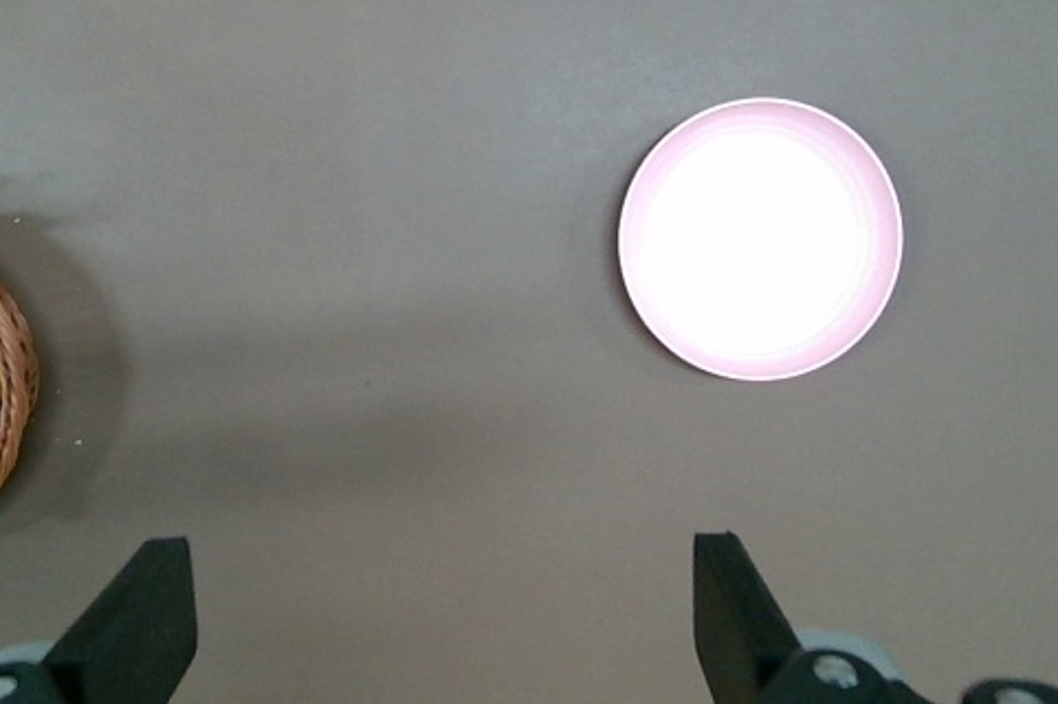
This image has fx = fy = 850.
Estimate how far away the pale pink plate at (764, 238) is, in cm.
60.0
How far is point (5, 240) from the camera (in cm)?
63.2
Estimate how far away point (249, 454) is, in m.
0.634
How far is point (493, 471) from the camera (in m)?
0.629
